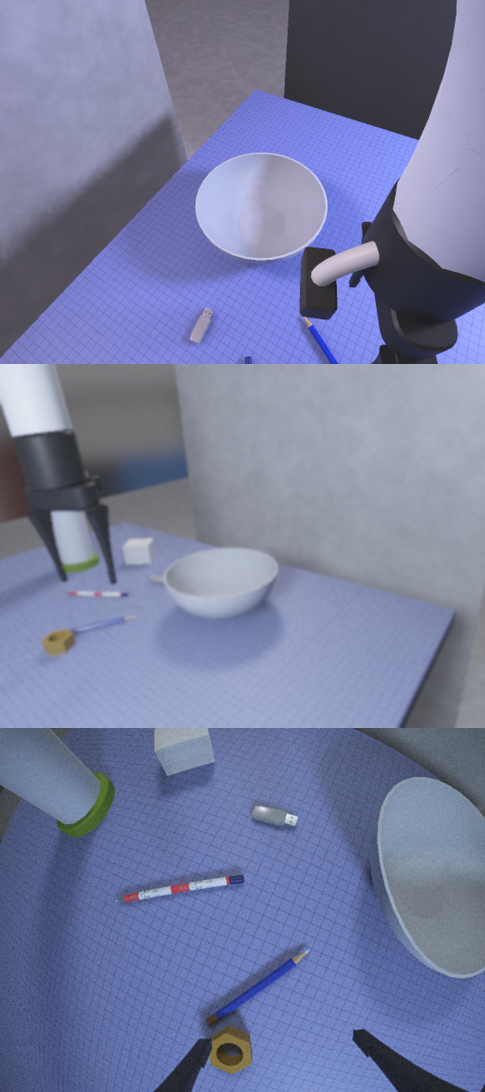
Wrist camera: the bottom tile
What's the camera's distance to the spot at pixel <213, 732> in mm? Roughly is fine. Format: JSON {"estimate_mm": 251}
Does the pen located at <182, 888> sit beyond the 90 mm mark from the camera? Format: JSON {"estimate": true}
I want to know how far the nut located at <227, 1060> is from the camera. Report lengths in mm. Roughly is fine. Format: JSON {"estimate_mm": 191}
